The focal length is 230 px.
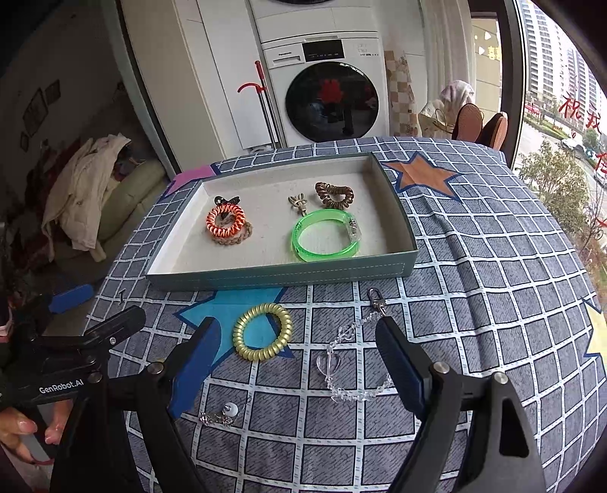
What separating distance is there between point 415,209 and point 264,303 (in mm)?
215

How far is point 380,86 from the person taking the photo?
92.0 centimetres

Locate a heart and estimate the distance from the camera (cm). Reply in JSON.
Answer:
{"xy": [327, 369], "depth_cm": 16.2}

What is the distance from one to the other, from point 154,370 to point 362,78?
1316 millimetres

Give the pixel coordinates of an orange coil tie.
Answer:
(211, 222)

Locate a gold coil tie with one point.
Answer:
(239, 336)

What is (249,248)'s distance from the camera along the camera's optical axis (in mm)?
270

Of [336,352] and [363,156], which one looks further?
[363,156]

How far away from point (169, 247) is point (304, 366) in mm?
230

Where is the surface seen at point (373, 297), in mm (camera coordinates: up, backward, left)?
(-34, -200, -69)

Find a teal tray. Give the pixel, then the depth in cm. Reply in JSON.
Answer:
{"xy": [281, 273], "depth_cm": 20.7}

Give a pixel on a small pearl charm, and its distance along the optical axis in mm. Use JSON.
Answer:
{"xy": [230, 410], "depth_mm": 149}

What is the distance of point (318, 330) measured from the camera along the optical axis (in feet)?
0.62

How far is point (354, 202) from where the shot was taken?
29.3cm

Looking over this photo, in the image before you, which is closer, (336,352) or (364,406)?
(364,406)

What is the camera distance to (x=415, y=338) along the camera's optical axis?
165mm

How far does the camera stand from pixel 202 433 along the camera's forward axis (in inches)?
5.53

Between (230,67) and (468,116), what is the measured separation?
1.13 meters

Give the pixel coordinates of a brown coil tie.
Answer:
(323, 190)

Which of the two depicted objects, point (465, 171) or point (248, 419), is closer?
point (248, 419)

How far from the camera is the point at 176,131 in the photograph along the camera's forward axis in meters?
0.87

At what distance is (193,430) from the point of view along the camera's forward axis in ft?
0.47

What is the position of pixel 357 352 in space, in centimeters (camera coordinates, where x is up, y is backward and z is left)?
(-7.4, -17.0, -4.8)
